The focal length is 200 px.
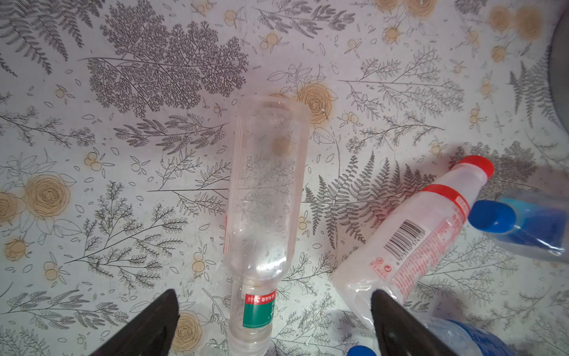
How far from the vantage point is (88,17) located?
194 millimetres

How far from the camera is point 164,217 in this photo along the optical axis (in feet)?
0.666

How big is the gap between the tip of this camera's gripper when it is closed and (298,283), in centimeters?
13.4

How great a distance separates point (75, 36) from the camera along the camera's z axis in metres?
0.193

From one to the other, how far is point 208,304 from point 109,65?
247 mm

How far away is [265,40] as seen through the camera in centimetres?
21.1

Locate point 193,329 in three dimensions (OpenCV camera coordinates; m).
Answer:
(-0.088, 0.141, 0.207)

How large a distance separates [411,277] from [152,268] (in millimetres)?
244

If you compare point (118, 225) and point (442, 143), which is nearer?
point (118, 225)

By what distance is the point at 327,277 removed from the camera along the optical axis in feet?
0.723

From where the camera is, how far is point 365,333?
0.740 ft

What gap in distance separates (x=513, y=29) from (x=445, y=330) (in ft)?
1.087

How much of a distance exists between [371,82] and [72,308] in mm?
380

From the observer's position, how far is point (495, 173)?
0.784 feet

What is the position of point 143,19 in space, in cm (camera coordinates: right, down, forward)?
(-13.4, -15.4, 19.9)

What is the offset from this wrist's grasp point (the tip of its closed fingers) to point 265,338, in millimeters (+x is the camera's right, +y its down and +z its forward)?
(-11, 75, 79)

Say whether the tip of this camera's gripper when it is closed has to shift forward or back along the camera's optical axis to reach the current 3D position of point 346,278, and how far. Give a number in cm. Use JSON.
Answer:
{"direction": "forward", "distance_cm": 7.9}

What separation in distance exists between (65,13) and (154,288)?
0.873 ft

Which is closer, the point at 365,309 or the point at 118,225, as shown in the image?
the point at 365,309

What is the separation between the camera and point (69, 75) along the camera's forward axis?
7.60 inches

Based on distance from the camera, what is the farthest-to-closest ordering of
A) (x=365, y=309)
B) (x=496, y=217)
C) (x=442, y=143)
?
(x=442, y=143), (x=496, y=217), (x=365, y=309)

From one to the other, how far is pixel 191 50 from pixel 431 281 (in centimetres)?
35.7

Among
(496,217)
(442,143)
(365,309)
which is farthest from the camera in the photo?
(442,143)

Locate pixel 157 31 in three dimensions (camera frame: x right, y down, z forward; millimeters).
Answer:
(-121, -145, 200)

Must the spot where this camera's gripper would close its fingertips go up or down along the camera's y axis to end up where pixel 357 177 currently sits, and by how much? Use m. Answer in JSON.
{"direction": "up", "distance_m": 0.057}

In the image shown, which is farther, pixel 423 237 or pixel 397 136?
pixel 397 136

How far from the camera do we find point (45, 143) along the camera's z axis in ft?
0.629
